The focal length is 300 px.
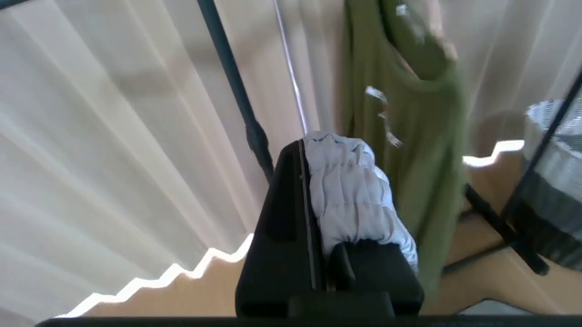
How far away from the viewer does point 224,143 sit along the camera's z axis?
786 mm

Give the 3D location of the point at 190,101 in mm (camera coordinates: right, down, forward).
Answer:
(-228, -142, 672)

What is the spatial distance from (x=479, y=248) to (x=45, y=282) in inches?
59.69

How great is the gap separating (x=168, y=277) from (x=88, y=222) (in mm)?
448

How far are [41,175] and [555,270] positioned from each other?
5.053 feet

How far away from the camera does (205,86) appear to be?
66.4 cm

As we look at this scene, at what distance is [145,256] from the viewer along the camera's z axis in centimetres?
103.0

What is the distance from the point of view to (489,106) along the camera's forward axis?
99.8 cm

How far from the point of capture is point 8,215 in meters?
0.742

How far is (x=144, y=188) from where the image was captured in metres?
0.812

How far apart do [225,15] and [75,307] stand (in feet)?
4.075

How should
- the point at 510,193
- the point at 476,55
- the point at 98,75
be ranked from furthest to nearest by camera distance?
the point at 510,193, the point at 476,55, the point at 98,75

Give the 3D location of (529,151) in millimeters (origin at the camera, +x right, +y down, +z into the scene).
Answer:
(735, -36, 899)

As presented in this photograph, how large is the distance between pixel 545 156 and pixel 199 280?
1269mm

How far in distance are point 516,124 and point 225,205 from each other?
3.688ft

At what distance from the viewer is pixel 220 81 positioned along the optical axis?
2.184ft

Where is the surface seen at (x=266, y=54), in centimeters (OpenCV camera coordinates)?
(-5.1, -23.7, 64.4)

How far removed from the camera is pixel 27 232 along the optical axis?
798 millimetres

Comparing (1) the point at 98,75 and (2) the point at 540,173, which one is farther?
(2) the point at 540,173

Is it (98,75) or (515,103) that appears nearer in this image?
(98,75)

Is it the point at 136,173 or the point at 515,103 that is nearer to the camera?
the point at 136,173

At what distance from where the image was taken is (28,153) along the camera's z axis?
0.645 m

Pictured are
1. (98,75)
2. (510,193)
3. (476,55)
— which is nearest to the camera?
(98,75)
